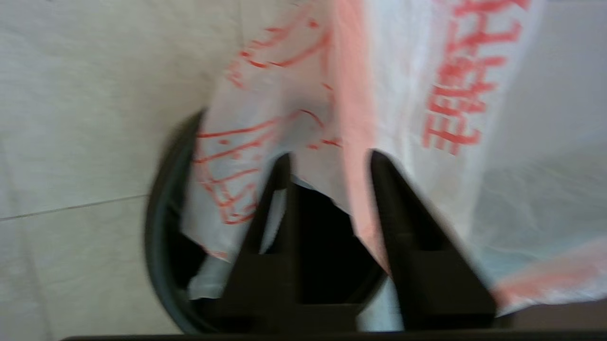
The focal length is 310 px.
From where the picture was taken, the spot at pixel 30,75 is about 36 centimeters away.
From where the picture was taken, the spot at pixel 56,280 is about 41 centimeters away.
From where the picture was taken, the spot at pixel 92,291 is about 44 centimeters away.
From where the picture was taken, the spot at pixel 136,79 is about 42 centimeters away.
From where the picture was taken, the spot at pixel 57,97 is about 38 centimeters away.
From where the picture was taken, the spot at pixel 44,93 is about 37 centimeters away.
